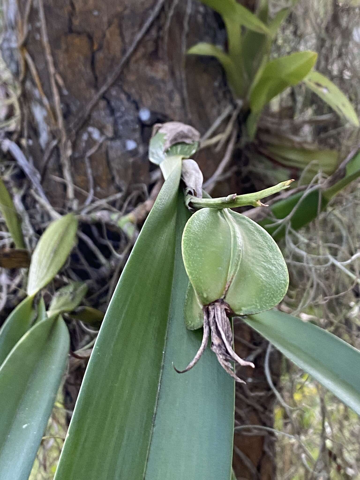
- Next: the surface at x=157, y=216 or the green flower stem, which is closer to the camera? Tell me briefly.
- The green flower stem is nearer the lens.
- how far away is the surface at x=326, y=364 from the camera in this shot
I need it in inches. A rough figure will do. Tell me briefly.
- The camera is 7 inches from the surface at x=326, y=364.
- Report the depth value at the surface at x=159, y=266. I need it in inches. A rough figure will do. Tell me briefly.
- Somewhere near 7 inches.
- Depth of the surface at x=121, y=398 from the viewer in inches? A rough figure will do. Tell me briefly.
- That's 6 inches.
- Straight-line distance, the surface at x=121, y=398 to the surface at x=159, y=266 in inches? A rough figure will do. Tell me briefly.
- They're about 2 inches apart.
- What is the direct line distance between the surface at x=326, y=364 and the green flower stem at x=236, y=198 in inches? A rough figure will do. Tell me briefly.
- It's about 3 inches.
